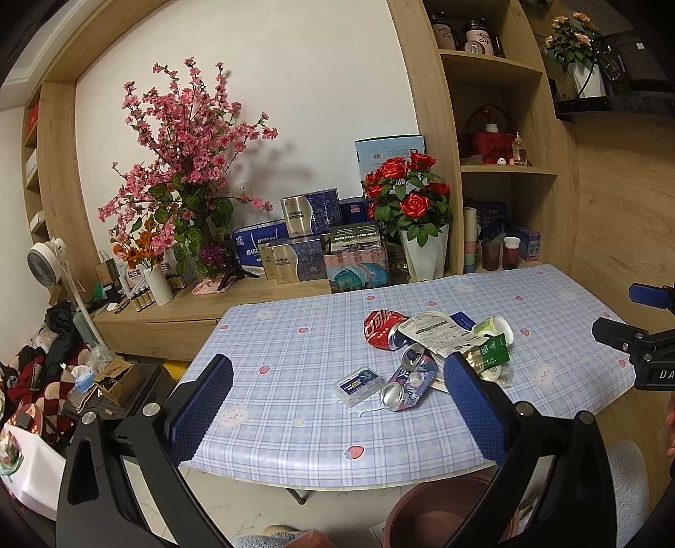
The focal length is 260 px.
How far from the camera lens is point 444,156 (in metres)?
0.712

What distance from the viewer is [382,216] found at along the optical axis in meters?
0.728

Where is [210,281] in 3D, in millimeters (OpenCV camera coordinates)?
(-602, 8, 1150)

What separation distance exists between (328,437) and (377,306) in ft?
1.369

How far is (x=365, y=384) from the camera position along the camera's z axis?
43.1cm

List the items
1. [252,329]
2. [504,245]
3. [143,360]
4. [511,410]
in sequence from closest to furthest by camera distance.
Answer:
[511,410] → [252,329] → [504,245] → [143,360]

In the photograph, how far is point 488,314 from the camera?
583mm

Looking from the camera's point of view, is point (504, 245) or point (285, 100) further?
point (285, 100)

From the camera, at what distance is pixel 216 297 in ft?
3.401

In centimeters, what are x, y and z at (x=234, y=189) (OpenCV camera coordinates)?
(-47.1, -42.3, 109.6)

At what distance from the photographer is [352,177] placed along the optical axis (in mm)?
1039

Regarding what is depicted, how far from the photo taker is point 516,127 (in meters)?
0.733

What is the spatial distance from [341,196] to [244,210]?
1.516 feet

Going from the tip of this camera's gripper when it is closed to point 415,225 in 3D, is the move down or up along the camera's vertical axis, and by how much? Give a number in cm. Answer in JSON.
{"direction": "up", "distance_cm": 19.2}

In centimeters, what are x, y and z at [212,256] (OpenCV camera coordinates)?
(-55.7, -10.9, 108.2)

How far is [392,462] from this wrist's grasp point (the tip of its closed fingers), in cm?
31.1

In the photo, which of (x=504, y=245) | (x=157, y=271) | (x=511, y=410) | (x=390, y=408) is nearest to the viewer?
(x=511, y=410)

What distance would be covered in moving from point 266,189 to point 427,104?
766 millimetres

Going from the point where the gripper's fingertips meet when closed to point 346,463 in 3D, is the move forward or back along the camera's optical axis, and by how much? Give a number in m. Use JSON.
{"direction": "forward", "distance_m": 0.194}

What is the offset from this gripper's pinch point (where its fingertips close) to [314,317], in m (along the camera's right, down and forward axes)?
(-0.060, 0.070, 0.596)

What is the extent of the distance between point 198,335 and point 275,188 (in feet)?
2.359

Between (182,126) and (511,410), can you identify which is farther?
(182,126)

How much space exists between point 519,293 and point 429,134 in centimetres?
63.4

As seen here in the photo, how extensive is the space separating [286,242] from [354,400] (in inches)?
27.31

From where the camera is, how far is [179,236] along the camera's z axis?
102.4cm

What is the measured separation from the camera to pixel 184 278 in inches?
47.55

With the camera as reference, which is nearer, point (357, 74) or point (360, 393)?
point (360, 393)
